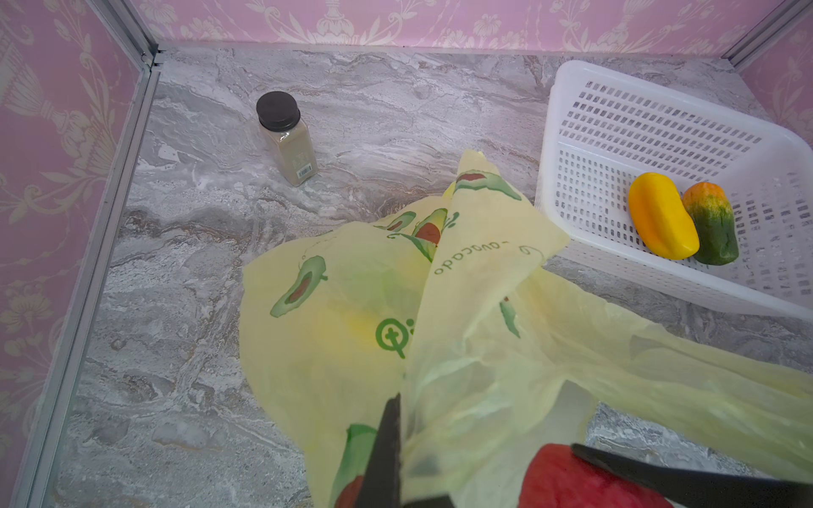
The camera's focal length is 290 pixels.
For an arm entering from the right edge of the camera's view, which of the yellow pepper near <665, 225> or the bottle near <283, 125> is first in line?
the yellow pepper
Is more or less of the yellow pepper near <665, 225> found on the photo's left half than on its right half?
less
